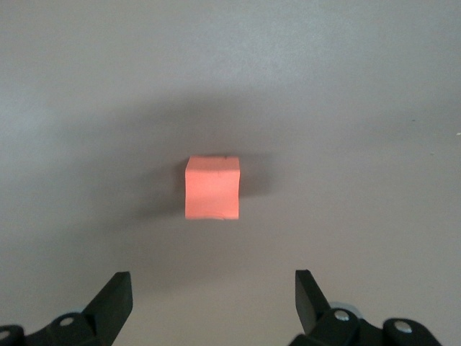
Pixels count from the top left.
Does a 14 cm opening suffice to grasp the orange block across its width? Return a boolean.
True

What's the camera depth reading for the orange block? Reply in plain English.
The orange block has a depth from the camera of 32 cm.

